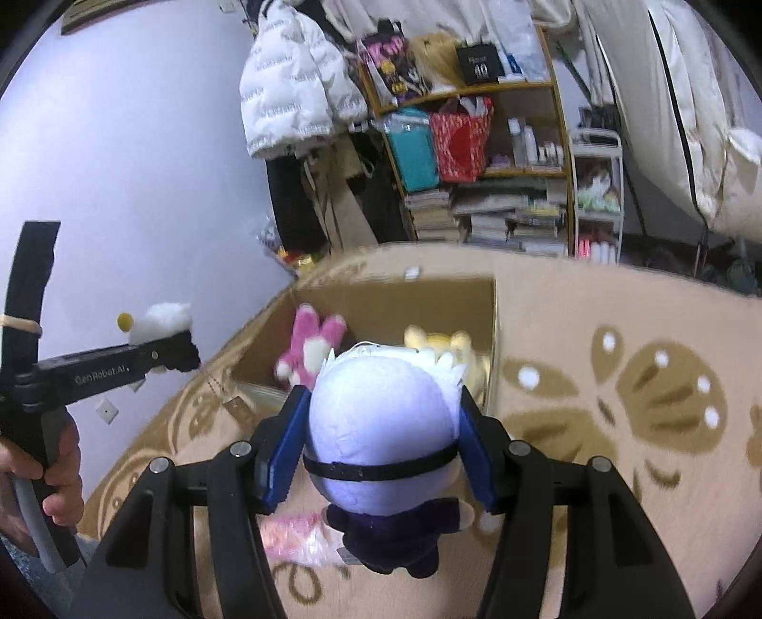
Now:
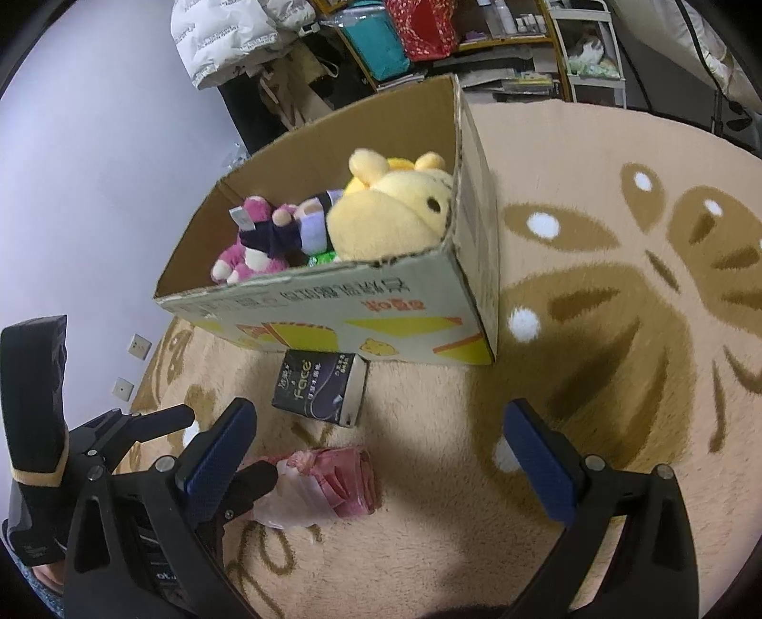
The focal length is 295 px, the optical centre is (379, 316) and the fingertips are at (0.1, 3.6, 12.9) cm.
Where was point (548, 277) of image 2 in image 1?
[526, 415]
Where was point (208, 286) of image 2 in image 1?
[278, 387]
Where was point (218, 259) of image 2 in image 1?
[280, 358]
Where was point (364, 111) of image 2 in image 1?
[423, 287]
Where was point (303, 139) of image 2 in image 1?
[369, 291]
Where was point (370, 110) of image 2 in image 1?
[428, 288]
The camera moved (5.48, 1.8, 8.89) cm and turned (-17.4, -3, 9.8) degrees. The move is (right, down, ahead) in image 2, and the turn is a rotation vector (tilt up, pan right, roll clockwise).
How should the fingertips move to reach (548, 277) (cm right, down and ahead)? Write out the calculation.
Match in image 1: (526, 415)
Lens distortion: too large to triangulate
Depth ≈ 16.3 cm
Right of the camera ≈ 10.7 cm
Down from the camera ≈ -2.5 cm
Offset = (right, down, depth) - fingertips = (10.7, -2.5, 16.3) - (0.1, 3.6, 12.9) = (10.6, -6.1, 3.4) cm
If I closed now, would that point be between the fingertips? no
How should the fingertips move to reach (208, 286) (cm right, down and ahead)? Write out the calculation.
Match in image 1: (278, 387)
Lens distortion: too large to triangulate
Depth ≈ 23.6 cm
Right of the camera ≈ -15.7 cm
Down from the camera ≈ -2.7 cm
Offset = (right, down, depth) - fingertips = (-15.7, -2.7, 23.6) - (0.1, 3.6, 12.9) = (-15.8, -6.3, 10.7) cm
If I closed now, would that point be between the fingertips? no
